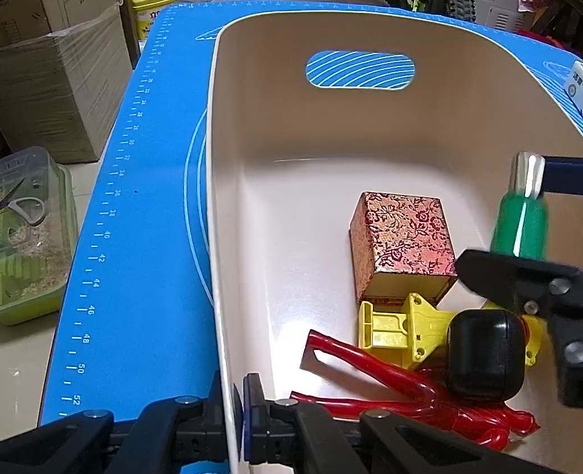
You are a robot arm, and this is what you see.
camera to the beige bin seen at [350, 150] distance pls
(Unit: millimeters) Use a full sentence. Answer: The beige bin seen at [350, 150] appears at a camera distance of 330 millimeters.
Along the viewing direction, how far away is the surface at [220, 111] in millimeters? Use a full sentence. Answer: As far as I can tell, the surface at [220, 111] is 207 millimeters from the camera.
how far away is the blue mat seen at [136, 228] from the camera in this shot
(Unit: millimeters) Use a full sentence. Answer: In this image, the depth of the blue mat seen at [136, 228] is roughly 278 millimeters.
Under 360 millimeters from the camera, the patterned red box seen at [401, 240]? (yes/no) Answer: Yes
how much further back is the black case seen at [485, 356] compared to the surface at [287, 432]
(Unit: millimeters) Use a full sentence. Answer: From the camera, the black case seen at [485, 356] is more distant than the surface at [287, 432] by 103 millimeters.
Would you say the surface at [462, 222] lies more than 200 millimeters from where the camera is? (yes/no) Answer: Yes
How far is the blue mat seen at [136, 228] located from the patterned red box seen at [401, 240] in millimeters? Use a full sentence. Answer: distance from the blue mat seen at [136, 228] to the patterned red box seen at [401, 240] is roughly 175 millimeters
